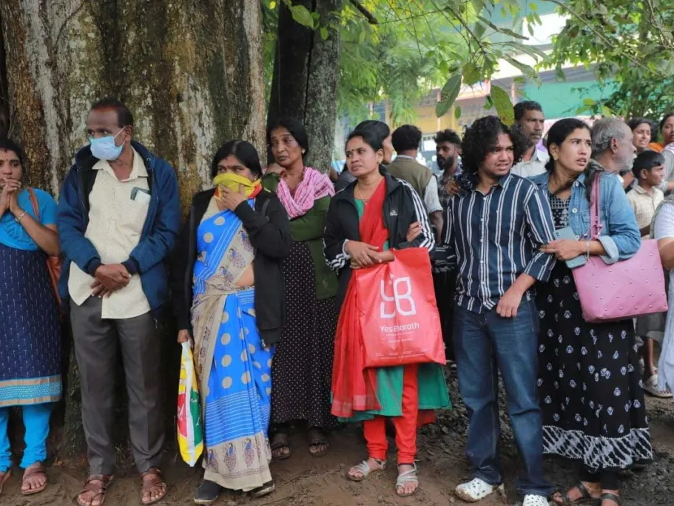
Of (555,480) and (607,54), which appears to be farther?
(607,54)

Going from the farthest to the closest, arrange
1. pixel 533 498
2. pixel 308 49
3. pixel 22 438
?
pixel 308 49 > pixel 22 438 > pixel 533 498

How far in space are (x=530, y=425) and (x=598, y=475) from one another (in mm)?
480

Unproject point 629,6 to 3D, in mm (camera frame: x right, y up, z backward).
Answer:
(2376, 1998, -5565)

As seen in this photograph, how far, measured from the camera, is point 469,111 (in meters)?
27.1

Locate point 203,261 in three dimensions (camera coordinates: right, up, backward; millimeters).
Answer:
(-740, -45, -3841)

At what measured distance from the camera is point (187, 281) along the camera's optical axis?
3839 millimetres

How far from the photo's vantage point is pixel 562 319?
147 inches

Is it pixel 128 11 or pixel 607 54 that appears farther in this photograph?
pixel 607 54

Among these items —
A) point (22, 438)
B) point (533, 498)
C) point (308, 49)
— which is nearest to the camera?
point (533, 498)

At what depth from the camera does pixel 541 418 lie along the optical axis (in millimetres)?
3663

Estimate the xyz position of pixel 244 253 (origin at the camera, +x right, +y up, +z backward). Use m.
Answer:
(-0.51, 0.00, -3.82)

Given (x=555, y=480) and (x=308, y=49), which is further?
(x=308, y=49)

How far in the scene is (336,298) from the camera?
4.13m

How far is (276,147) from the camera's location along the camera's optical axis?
421cm

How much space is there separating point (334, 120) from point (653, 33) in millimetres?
3360

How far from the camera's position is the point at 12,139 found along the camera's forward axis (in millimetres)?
4409

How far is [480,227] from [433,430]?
66.9 inches

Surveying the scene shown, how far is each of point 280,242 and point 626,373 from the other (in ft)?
6.41

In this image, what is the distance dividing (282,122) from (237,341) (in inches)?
54.7

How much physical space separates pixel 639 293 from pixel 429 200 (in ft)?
7.25

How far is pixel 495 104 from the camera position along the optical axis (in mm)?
3502

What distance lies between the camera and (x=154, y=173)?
12.6 ft
